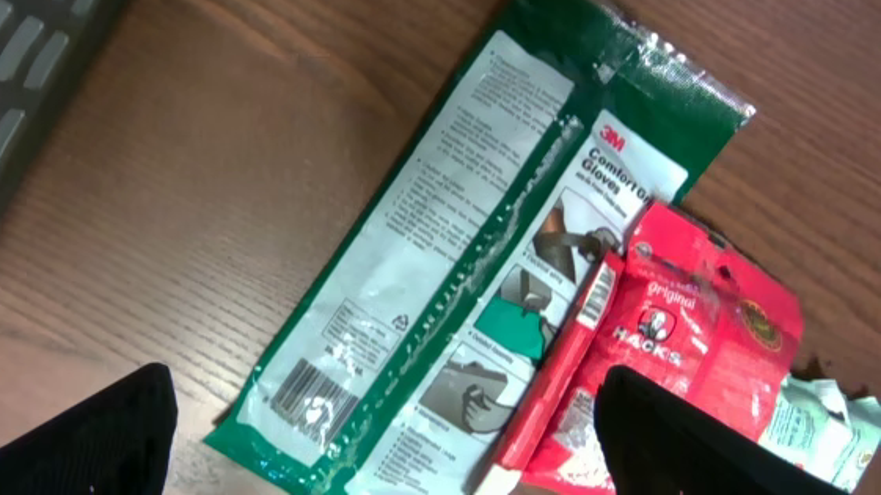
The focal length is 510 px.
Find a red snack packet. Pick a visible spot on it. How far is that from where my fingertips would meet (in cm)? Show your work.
Where the fingertips would meet: at (377, 393), depth ~ 9.5 cm
Red snack packet: at (701, 327), depth ~ 24.7 cm
Forward = object depth - fingertip depth = 24.7 - 9.5 = 15.2 cm
Right of the fingertips ~ 15.7 cm
Down from the fingertips ~ 2.2 cm
Straight-line distance = sqrt(forward**2 + right**2 + down**2) = sqrt(15.2**2 + 15.7**2 + 2.2**2) = 22.0 cm
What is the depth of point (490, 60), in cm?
26.3
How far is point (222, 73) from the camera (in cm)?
26.5
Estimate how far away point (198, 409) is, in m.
0.271
